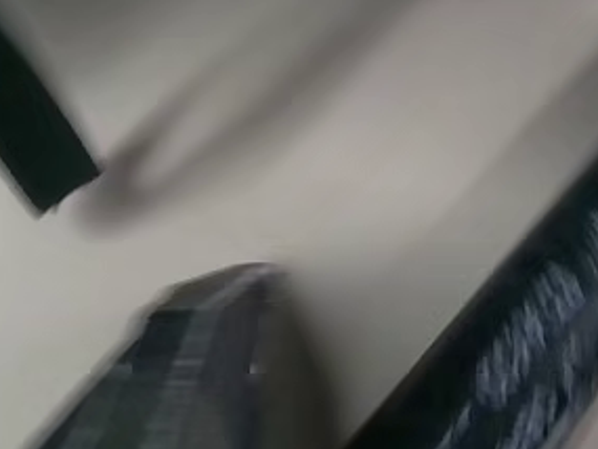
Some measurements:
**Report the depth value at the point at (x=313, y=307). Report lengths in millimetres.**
112 mm

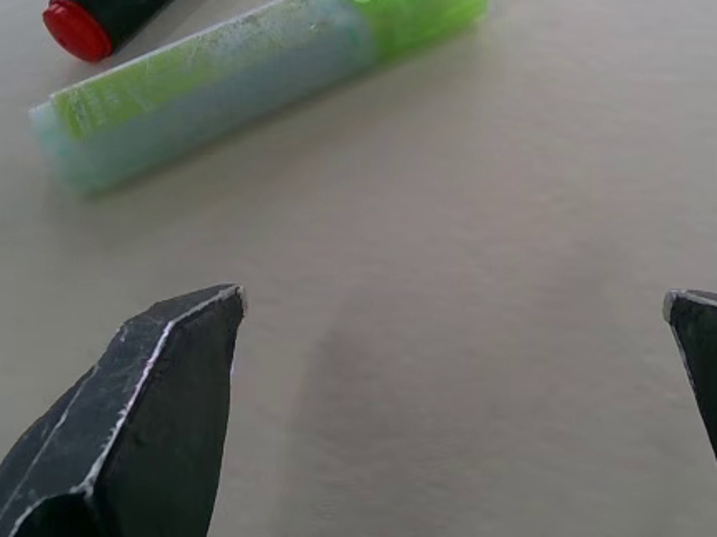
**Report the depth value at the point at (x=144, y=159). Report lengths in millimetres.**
150 mm

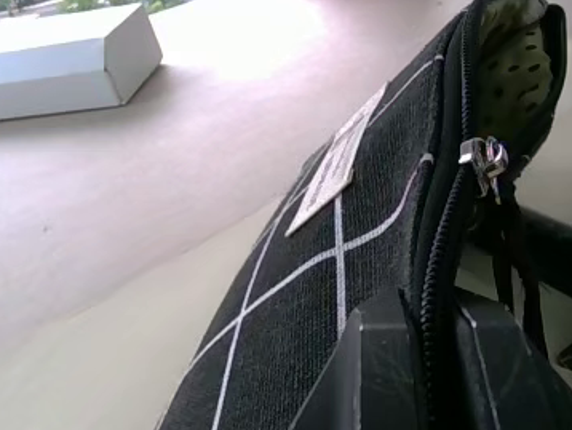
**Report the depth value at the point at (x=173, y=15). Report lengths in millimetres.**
578 mm

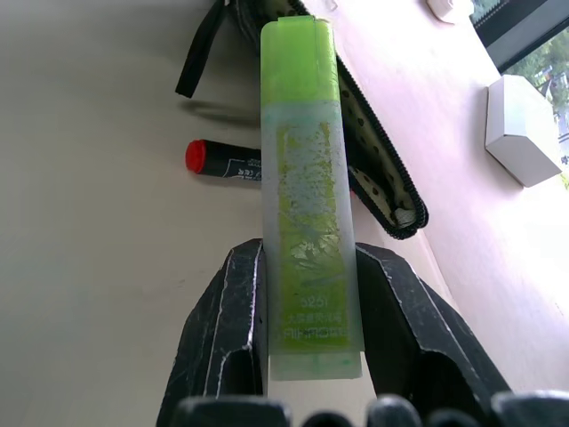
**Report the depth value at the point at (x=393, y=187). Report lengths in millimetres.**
178 mm

